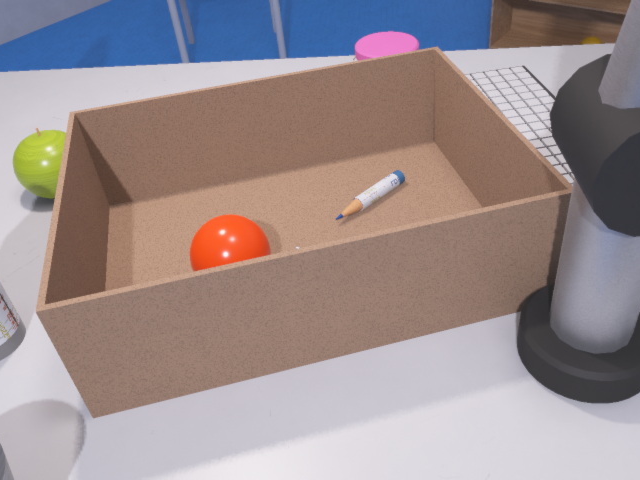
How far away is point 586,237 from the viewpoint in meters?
0.415

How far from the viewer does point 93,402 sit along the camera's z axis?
50.4 cm

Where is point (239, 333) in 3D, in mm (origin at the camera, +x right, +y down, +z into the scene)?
(-61, 72, 494)

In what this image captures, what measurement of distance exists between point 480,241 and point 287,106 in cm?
31.1

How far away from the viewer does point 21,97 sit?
997mm

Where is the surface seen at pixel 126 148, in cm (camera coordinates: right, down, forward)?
(-20.8, -9.9, 70.2)

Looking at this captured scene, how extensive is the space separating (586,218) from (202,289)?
265 millimetres

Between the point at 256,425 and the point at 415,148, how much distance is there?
1.349ft

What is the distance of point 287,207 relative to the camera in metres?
0.704

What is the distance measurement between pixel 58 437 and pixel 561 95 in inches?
17.50

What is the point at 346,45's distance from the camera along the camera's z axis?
270.5 cm

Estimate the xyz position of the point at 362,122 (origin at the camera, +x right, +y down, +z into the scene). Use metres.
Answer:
(0.050, -0.137, 0.746)

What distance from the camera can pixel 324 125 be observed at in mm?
737

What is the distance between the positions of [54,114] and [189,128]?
34.3cm

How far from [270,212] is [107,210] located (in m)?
0.183

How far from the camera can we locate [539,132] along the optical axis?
2.453 ft

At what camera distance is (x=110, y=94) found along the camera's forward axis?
3.206ft

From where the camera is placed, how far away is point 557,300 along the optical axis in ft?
1.547
